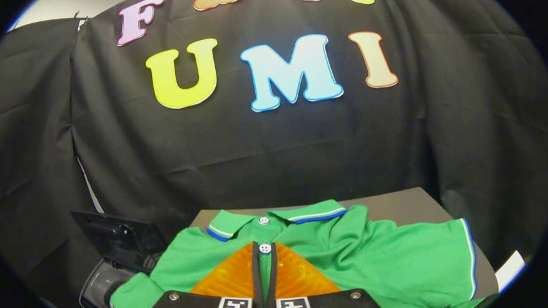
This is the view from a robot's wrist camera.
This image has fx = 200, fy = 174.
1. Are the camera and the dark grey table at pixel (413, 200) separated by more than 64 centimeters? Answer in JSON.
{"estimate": false}
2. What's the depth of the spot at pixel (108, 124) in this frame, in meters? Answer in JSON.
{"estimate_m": 0.672}
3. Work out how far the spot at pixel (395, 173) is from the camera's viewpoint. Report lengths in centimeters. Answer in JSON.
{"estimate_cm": 77.0}
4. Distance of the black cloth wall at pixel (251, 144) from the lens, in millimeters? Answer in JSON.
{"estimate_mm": 784}
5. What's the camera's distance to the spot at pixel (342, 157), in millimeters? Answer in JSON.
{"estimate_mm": 762}
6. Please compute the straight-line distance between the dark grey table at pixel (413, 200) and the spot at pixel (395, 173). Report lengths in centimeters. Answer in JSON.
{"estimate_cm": 59.9}
